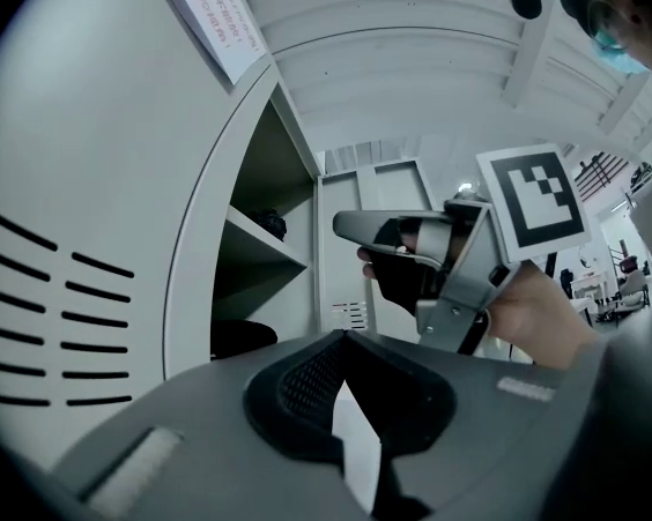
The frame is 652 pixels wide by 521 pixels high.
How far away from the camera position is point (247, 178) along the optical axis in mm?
393

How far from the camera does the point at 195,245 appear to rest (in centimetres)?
9.1

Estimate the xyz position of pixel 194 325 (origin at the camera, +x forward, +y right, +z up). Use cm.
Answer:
(8.4, -7.4, -3.7)

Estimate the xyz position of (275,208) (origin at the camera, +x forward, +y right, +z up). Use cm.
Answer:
(47.3, -14.4, 14.6)

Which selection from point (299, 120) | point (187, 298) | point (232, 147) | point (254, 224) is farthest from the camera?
point (299, 120)

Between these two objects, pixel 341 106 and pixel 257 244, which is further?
pixel 341 106

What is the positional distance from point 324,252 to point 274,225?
112 mm

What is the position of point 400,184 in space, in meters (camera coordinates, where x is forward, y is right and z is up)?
(0.347, 0.166, 0.171)

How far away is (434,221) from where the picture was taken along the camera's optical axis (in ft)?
0.318

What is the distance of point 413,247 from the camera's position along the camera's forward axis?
10.9 cm

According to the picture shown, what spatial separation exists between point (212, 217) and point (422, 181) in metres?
0.390

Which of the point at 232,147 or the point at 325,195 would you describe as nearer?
the point at 232,147

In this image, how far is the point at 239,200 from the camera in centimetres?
47.8

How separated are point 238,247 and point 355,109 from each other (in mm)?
1242

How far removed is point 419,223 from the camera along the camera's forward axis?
10.5 cm

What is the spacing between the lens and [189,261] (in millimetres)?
86

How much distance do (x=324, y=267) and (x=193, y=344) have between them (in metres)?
0.277

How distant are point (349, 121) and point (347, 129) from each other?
0.062m

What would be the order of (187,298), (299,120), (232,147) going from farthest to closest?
(299,120) → (232,147) → (187,298)

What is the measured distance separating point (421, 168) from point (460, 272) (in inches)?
14.45

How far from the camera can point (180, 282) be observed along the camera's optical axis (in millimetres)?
80

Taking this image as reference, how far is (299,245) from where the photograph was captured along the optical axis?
41.1 cm

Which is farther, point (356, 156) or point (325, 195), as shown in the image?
point (356, 156)
